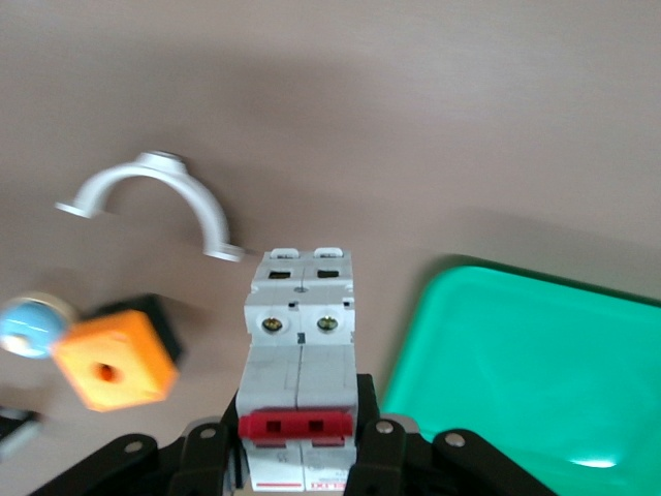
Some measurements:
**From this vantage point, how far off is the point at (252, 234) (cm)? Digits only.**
35.8

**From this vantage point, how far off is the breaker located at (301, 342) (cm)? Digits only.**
13.1

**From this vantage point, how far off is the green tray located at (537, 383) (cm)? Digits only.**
40.9

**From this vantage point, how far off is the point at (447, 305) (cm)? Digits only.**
37.6

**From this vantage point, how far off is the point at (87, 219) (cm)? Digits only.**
36.0

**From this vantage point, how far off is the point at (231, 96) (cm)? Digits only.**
31.0

